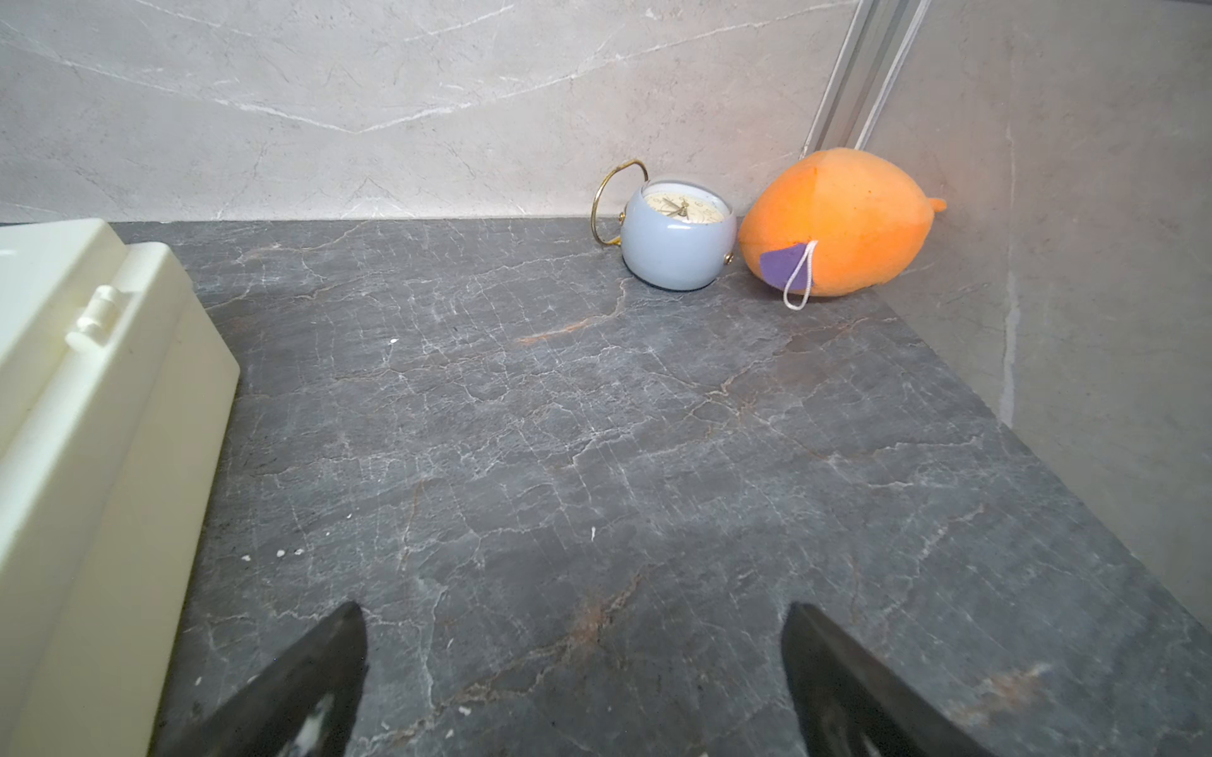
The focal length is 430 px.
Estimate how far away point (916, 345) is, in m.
0.306
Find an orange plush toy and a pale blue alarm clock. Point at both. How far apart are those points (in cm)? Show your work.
Orange plush toy: pixel (840, 216), depth ≈ 27.0 cm
Pale blue alarm clock: pixel (675, 234), depth ≈ 30.2 cm
Offset in the image plane ≈ 9.9 cm
Depth offset = 30.2 − 27.0 = 3.2 cm
Total distance = √(offset in the image plane² + depth offset²) = √(9.9² + 3.2²) = 10.4 cm
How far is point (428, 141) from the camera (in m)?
0.372
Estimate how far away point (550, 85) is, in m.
0.355
